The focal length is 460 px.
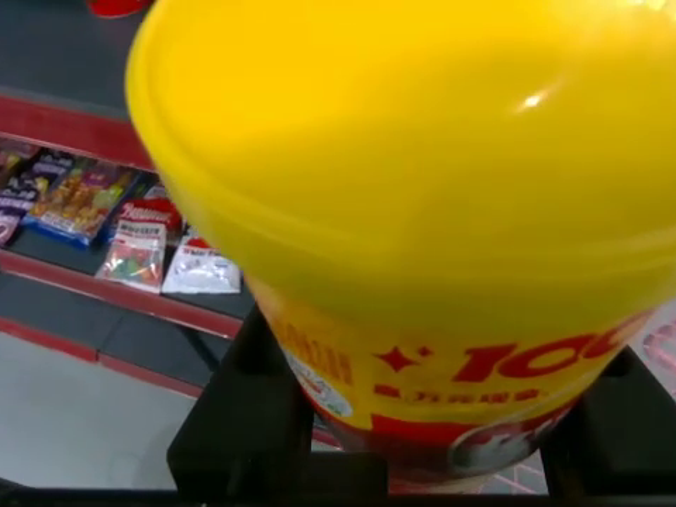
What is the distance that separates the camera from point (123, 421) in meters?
1.193

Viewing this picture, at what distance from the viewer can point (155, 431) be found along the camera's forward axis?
1.169m

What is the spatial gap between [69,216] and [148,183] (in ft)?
0.481

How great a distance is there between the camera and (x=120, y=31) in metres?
0.514

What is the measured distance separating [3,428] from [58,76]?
1.136 meters

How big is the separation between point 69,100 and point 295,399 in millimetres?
465

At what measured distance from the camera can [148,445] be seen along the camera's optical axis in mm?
1159

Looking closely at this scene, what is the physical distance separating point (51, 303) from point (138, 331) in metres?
0.278

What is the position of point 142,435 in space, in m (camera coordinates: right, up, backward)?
(-0.472, -0.445, -1.170)

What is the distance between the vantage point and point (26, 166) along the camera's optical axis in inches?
40.06

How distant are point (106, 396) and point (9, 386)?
0.279 m

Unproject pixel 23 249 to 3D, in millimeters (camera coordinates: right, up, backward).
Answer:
(-574, 6, -900)

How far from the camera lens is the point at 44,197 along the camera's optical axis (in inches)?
36.52

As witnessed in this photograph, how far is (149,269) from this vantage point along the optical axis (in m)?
0.824

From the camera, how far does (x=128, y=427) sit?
118.6cm

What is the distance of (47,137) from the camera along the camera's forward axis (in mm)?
465

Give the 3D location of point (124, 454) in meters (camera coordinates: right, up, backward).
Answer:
(-0.511, -0.485, -1.161)

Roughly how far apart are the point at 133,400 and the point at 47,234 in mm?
511
